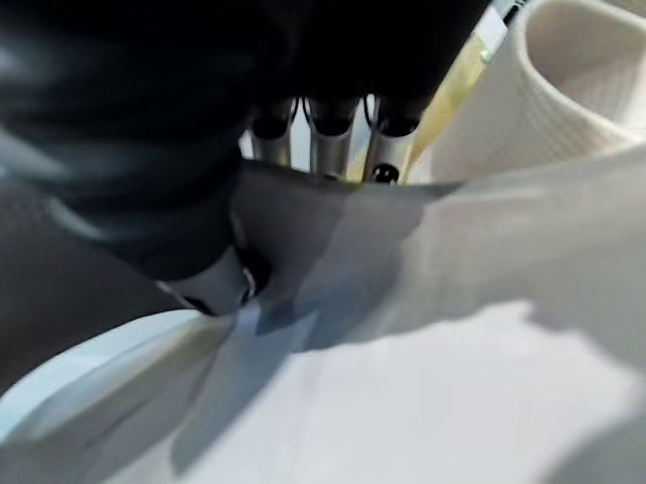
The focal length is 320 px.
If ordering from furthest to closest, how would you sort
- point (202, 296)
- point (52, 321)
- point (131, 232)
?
point (52, 321)
point (202, 296)
point (131, 232)

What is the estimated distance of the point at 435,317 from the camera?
0.345ft

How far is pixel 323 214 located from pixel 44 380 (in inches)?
5.80

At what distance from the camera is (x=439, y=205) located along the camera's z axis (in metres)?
0.111

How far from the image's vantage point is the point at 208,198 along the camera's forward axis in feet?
0.221

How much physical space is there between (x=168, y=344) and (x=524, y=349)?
12.8cm

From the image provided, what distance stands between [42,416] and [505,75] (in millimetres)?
260

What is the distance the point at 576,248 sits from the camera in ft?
0.364

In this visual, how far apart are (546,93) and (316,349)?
161mm

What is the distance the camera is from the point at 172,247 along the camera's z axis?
0.232ft

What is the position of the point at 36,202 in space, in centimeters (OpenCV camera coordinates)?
(-10.3, -2.1, 12.1)

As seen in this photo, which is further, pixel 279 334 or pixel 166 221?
pixel 279 334

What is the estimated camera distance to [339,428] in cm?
8.8

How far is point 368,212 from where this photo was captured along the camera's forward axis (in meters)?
0.107

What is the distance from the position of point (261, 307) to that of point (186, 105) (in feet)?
0.270

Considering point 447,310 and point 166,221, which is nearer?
point 166,221

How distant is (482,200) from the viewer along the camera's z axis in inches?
4.45

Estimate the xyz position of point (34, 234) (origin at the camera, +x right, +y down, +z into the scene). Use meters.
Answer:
(-0.105, -0.009, 0.123)

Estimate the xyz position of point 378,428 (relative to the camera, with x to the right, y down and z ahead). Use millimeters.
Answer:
(19, 46, 87)

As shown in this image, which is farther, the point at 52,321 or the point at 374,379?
the point at 52,321

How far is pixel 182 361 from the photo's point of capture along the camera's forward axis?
0.406 feet

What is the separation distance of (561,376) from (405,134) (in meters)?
0.086

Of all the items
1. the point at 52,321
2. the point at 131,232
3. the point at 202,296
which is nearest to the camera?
the point at 131,232
